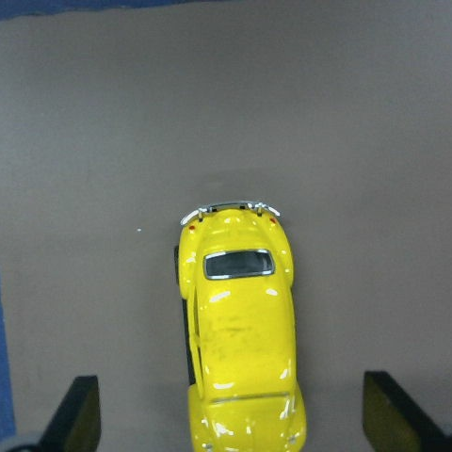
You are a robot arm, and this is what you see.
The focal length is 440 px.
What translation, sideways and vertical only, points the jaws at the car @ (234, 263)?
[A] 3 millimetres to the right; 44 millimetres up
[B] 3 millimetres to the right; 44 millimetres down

A

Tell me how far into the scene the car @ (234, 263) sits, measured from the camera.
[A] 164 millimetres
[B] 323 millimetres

A

